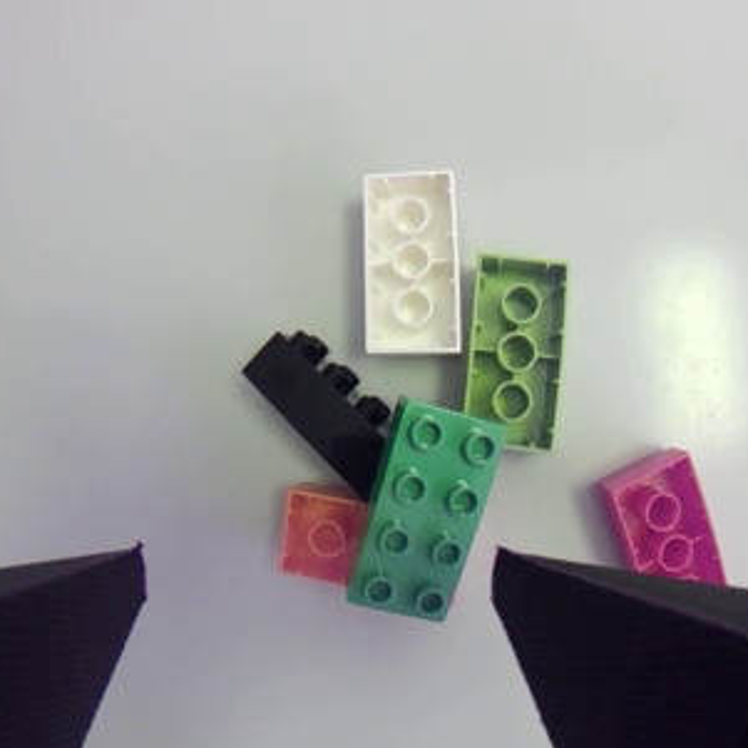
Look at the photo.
### To touch the orange brick at 309,528 and then the pink-red brick at 664,518, should the gripper travel to the left or right?
Right

### After spinning the image half a turn, is the lime-green brick at 518,349 on the left-hand side?
Yes

### Which way would a fan aimed from the long black brick at 316,406 at the pink-red brick at 664,518 push the air, right or left as seen by the camera?
Right

